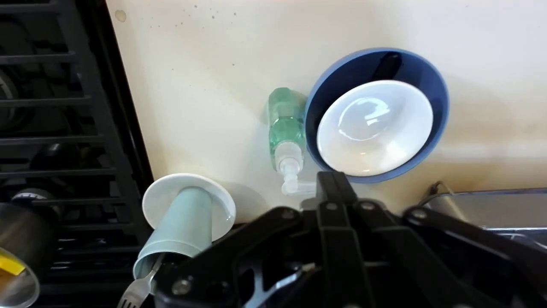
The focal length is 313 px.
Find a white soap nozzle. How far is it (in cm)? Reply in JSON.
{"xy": [293, 180], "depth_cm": 30.0}
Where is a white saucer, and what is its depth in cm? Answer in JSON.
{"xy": [160, 196], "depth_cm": 47.0}
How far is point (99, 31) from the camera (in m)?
0.37
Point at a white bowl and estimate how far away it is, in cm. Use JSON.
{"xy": [376, 128], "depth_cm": 41.0}
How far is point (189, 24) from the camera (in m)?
0.37
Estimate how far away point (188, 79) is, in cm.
40.4
